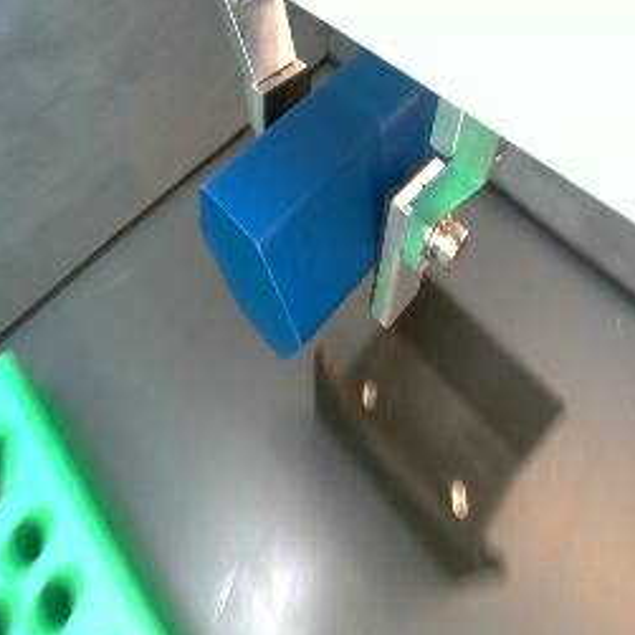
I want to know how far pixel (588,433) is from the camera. Close to 27.8 centimeters.
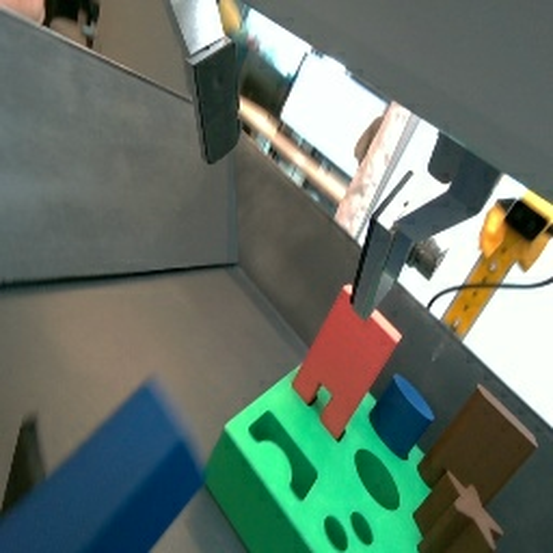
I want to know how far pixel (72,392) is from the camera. Close to 28.0 centimeters.
